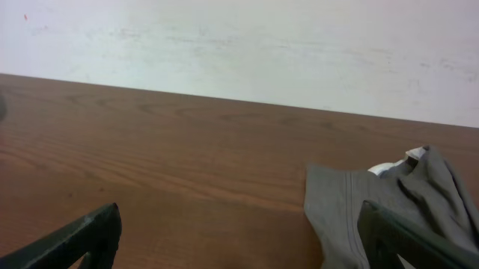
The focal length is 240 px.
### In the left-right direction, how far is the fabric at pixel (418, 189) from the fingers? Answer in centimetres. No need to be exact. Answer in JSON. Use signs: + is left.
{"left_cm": -24}

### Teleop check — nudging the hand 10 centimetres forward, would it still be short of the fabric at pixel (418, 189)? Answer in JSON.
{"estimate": true}

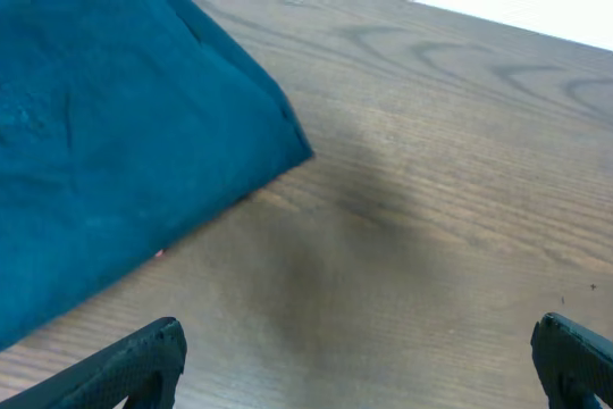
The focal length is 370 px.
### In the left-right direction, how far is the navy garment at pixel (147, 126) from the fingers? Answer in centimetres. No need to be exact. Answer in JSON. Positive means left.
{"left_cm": 15}

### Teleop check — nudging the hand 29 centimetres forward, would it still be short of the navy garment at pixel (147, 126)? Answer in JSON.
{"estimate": false}

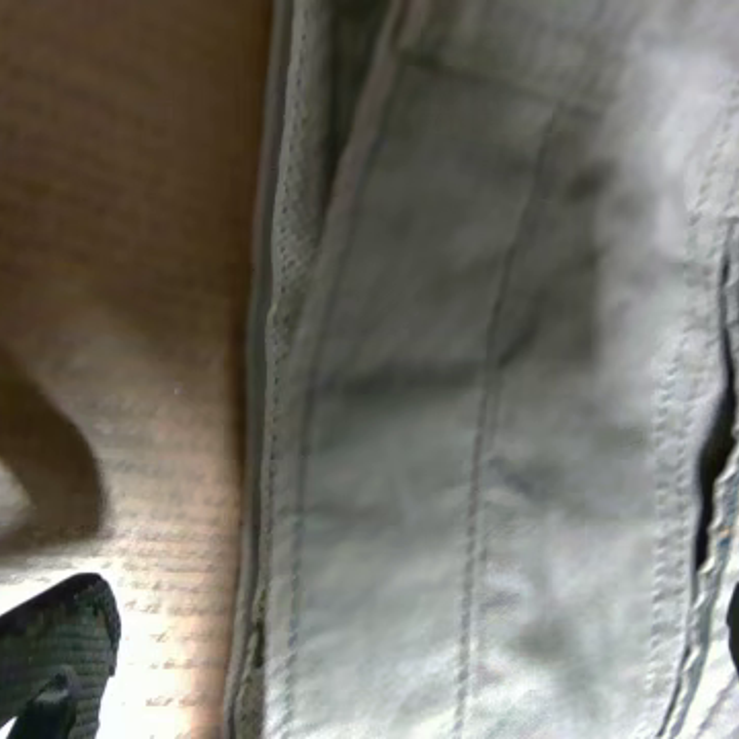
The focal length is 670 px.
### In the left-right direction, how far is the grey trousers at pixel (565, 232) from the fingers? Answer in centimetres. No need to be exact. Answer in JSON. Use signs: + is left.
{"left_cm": -3}

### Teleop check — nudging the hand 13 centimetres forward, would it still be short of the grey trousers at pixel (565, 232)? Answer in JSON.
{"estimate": false}

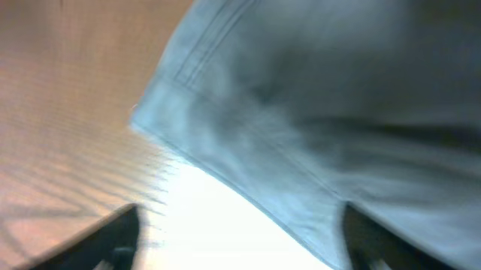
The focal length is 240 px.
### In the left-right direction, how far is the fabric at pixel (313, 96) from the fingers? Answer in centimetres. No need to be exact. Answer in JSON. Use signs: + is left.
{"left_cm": -4}

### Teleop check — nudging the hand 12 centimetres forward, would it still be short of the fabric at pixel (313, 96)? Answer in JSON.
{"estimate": false}

